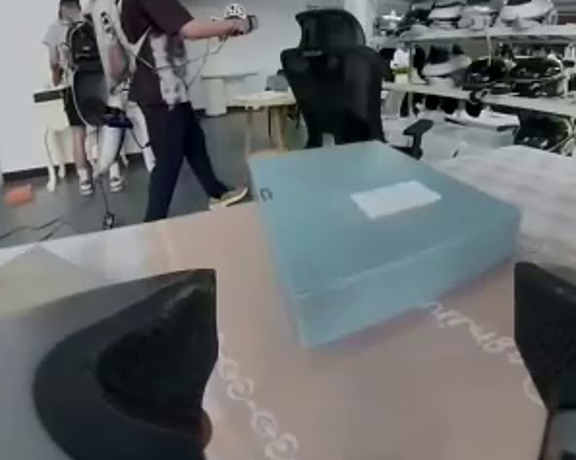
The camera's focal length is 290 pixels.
- Figure out whether the spot at pixel [457, 317] or the spot at pixel [287, 207] is nearer the camera.
= spot at pixel [457, 317]
- From the camera, how far is the spot at pixel [354, 47]? I need it in inches.
= 33.4
- For this image, determine the depth of the spot at pixel [209, 258]. I need it in inches.
= 13.9
- i need the depth for the spot at pixel [551, 118]
I need it in inches.
= 46.2
- Is the spot at pixel [169, 232] further back in the scene than the spot at pixel [464, 312]? True or false?
= true
- The spot at pixel [287, 207] and the spot at pixel [464, 312]: distance? I need it in inches.
= 7.7
